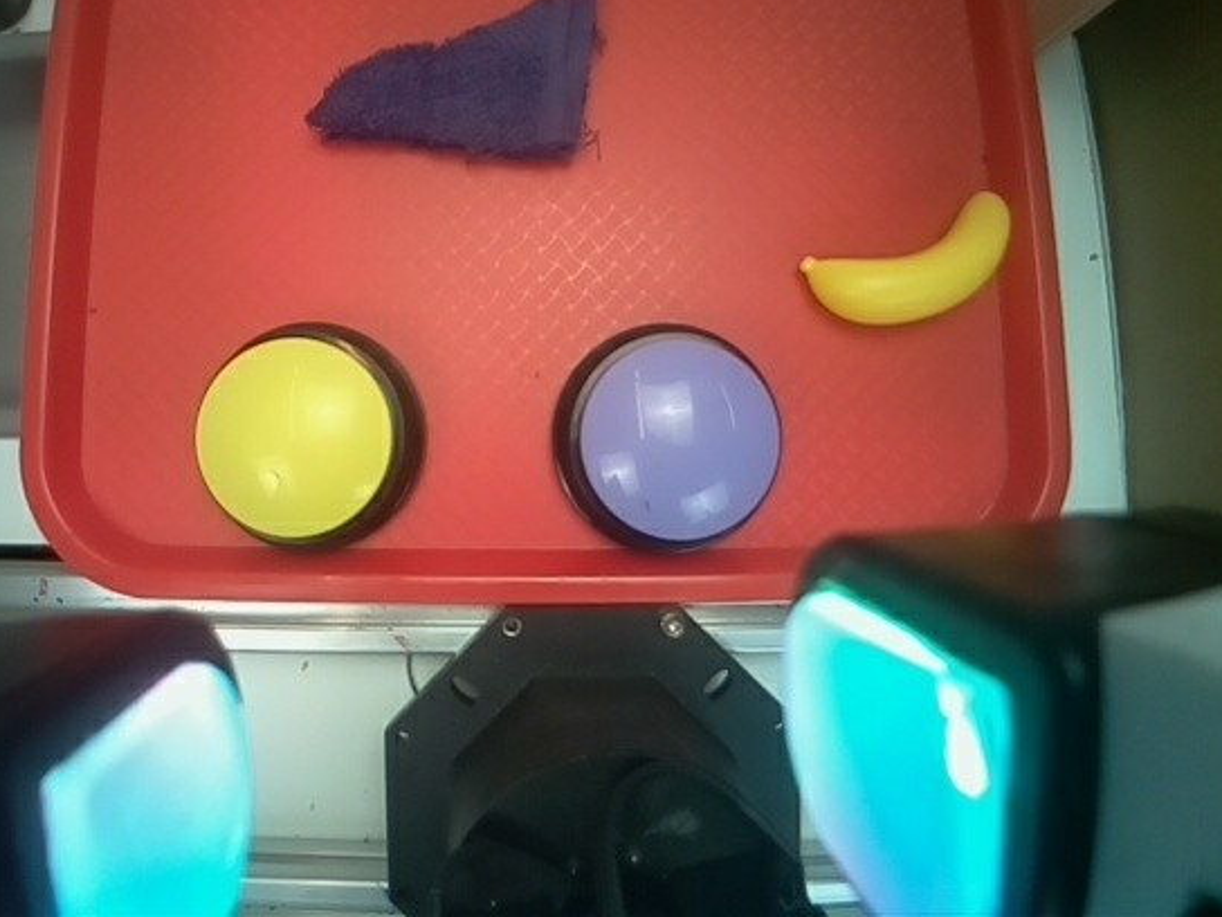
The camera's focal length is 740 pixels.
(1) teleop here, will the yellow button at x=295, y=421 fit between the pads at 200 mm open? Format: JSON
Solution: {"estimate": true}
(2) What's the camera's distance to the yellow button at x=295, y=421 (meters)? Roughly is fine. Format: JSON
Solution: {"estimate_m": 0.25}
